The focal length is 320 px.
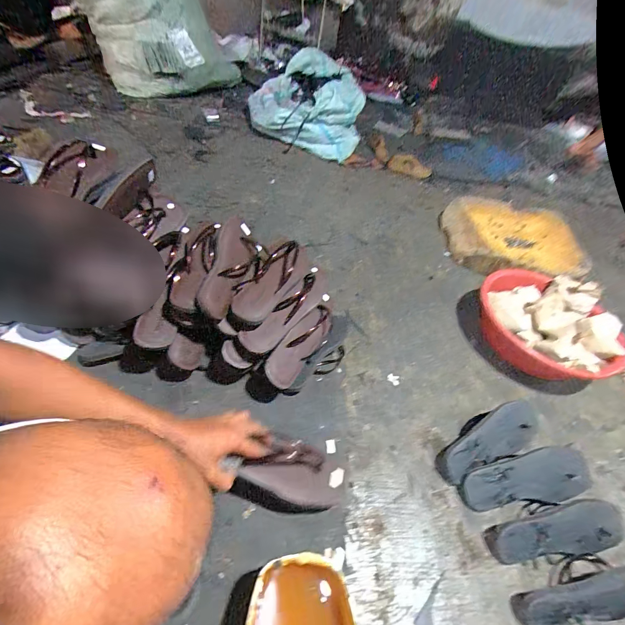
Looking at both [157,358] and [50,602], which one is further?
[157,358]

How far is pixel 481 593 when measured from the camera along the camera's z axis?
0.503 m

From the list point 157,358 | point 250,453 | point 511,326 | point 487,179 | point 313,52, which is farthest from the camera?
point 487,179

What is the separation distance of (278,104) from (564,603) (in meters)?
1.812

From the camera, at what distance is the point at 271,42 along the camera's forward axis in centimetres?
212.8

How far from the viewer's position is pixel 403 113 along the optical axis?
6.291 feet

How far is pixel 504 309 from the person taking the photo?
0.838m

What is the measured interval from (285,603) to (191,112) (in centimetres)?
163.5

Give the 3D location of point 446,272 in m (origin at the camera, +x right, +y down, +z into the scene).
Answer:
(0.447, -0.133, 1.072)

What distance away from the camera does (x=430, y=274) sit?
1061 millimetres

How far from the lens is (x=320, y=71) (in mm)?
1558

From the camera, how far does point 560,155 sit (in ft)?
5.605

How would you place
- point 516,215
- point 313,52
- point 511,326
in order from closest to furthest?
point 511,326
point 516,215
point 313,52

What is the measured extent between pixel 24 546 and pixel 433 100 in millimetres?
2567

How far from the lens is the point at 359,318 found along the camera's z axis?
851 millimetres

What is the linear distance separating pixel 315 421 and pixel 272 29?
2447 mm

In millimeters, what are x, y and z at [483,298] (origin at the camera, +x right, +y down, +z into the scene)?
(466, -38, 879)

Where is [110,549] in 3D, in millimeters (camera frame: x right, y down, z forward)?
(-81, 96, 130)

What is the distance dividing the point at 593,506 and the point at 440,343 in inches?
16.38

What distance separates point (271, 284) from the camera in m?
0.611

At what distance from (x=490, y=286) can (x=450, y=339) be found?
18.0 centimetres

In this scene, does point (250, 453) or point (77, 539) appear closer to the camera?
point (77, 539)

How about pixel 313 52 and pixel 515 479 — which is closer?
pixel 515 479
